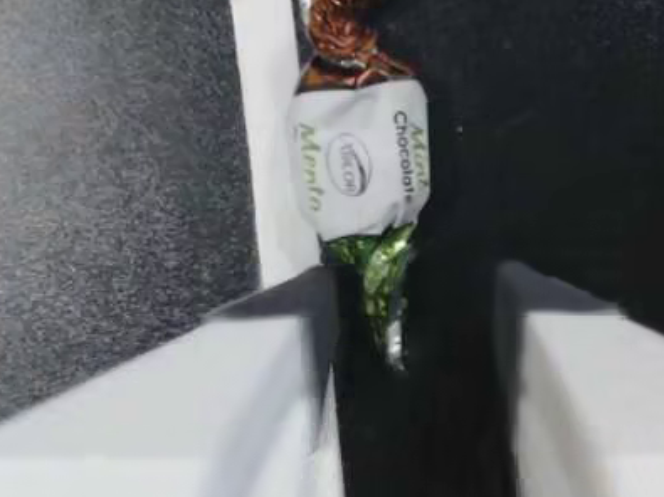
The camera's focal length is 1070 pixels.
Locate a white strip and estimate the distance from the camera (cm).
(266, 140), 15.7 cm
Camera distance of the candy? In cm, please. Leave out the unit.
14.6
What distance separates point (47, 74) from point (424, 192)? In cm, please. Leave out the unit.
5.8
